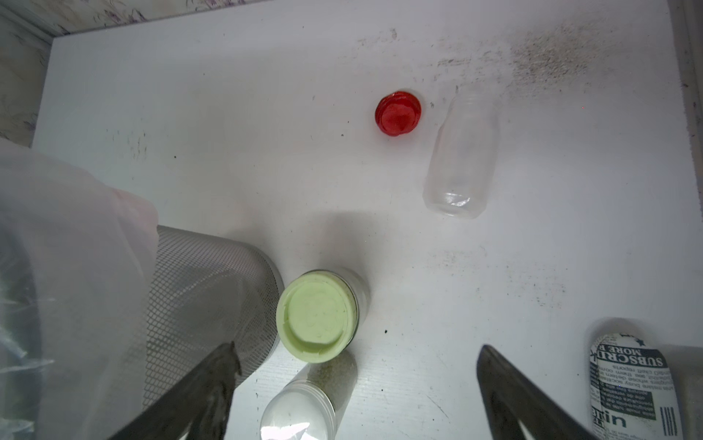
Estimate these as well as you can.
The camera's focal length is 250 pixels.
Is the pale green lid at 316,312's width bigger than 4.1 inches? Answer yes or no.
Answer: No
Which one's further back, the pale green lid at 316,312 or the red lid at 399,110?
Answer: The red lid
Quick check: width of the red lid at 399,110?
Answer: 2.6 inches
